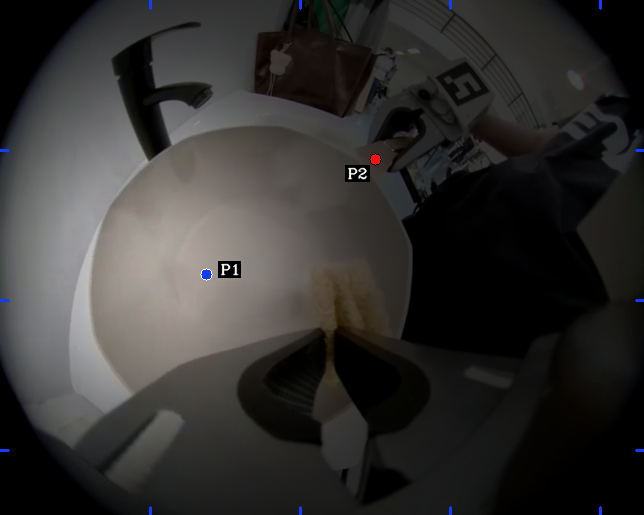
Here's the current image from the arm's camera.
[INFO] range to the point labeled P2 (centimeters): 19
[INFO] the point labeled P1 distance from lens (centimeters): 16
